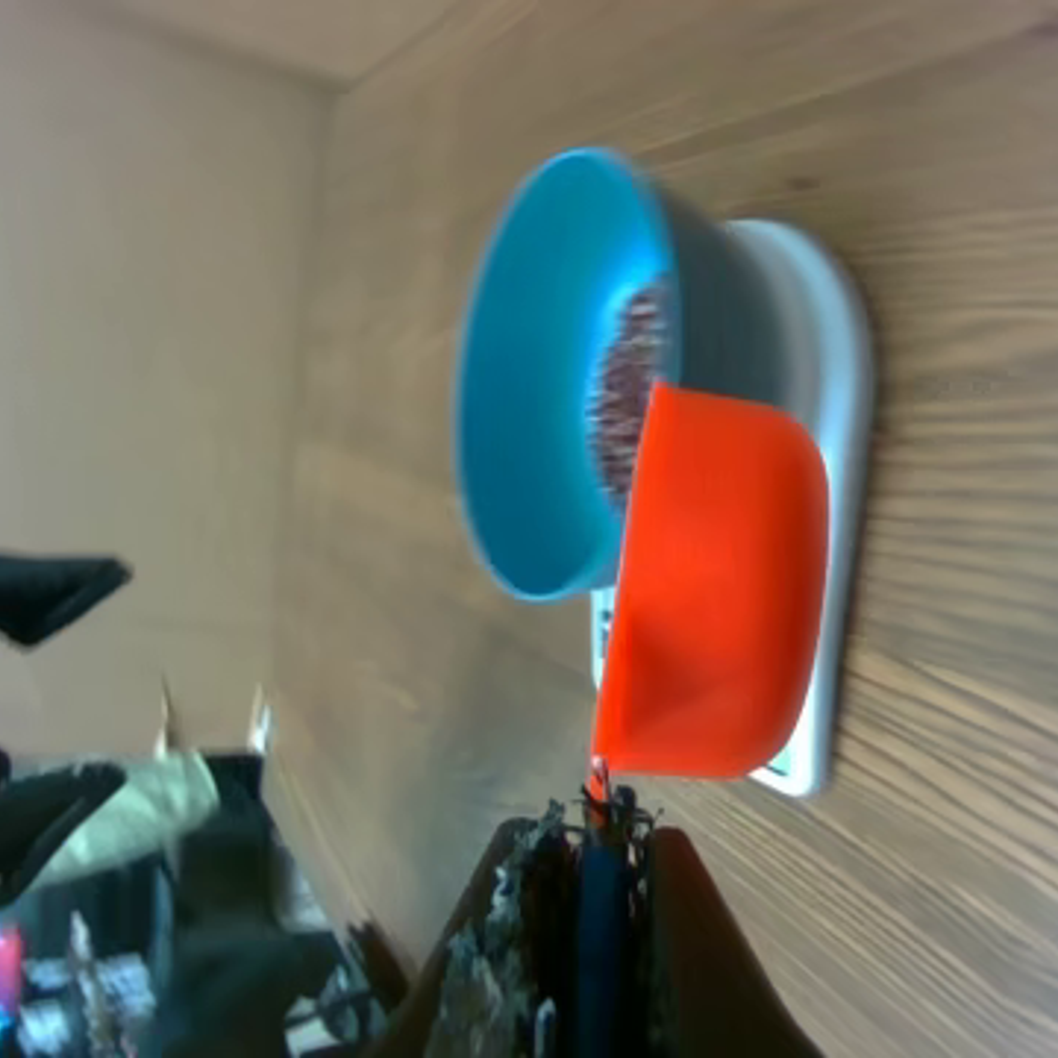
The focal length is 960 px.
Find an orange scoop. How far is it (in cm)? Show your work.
Location: (727, 515)
Edges: (692, 774), (748, 402)
Span in pixels = √((748 - 692)² + (774 - 402)²) = 376 px
True span ≈ 5.5 cm
Depth = focal length × true span / span in pixels = 960 × 5.5 / 376 = 14.0 cm
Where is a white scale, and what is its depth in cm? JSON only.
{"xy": [812, 292], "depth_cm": 34.6}
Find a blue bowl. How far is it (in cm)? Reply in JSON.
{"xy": [595, 236], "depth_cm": 39.9}
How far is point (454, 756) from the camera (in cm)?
65.8
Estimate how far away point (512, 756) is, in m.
0.584
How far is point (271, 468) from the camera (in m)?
1.054
